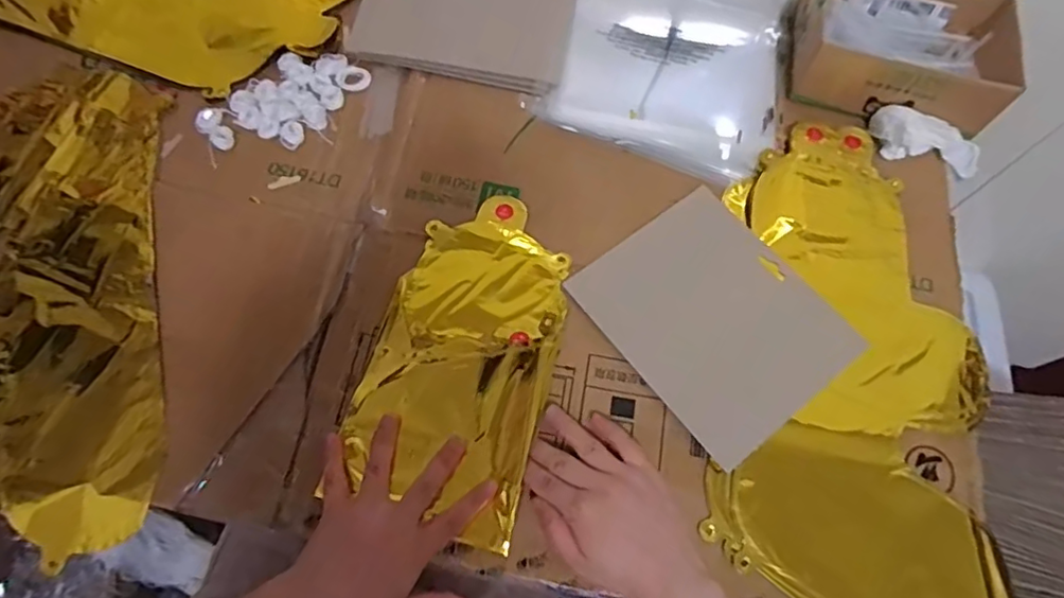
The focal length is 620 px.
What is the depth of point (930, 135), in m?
0.561
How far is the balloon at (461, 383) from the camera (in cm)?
48.4
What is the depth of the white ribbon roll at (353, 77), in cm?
57.6
